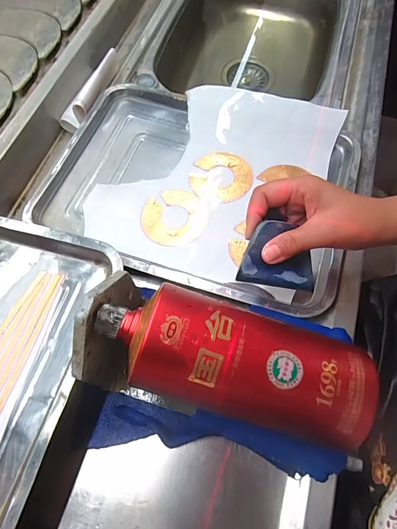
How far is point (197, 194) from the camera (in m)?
0.426
